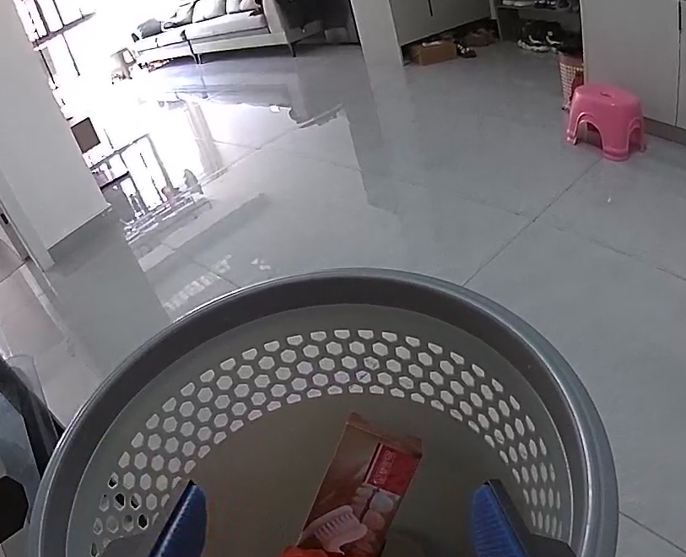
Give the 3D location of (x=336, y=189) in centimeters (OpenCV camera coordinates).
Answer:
(-2.6, -35.4, 203.9)

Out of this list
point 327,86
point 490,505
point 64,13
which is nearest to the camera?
point 490,505

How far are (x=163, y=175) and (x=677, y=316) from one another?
2.48 metres

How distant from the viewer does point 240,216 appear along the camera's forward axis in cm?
204.8

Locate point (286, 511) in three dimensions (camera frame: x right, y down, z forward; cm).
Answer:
(-4.0, 16.3, 33.7)

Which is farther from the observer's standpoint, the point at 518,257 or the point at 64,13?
the point at 64,13

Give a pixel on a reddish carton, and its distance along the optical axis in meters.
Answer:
(378, 473), 0.307 meters

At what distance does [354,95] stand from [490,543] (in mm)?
3101

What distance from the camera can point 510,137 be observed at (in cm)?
210.9

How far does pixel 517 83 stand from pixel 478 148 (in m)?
0.93

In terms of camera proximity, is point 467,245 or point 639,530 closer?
point 639,530

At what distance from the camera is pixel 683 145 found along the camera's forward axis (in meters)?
1.83

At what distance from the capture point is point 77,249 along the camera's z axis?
7.416 feet

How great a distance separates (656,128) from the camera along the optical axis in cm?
187.7

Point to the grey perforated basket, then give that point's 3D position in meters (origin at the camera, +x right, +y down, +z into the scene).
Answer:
(336, 291), at (-0.004, 0.007, 0.296)

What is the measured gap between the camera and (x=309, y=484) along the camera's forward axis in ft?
1.11

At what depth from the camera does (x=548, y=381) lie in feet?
0.68

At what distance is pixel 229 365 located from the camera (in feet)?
1.01

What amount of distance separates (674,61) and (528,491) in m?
2.11
